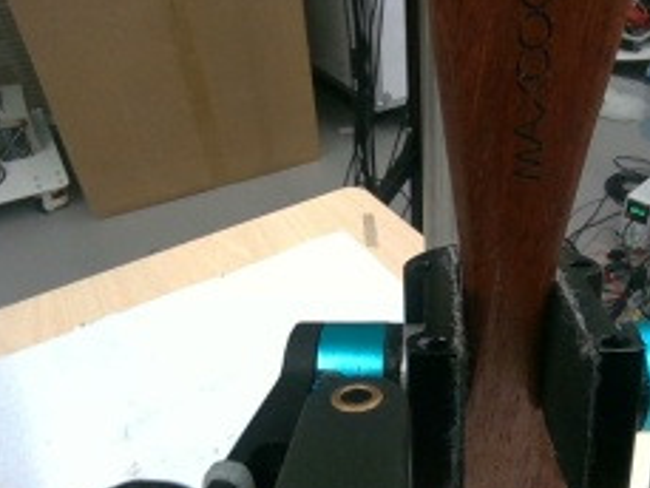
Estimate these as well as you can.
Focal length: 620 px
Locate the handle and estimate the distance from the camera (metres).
<512, 222>, 0.08 metres

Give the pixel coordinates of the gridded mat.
No gridded mat in view.

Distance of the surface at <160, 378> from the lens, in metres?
0.51 metres.

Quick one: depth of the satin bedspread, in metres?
No satin bedspread visible.

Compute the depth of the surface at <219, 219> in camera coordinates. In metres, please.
1.91 metres.

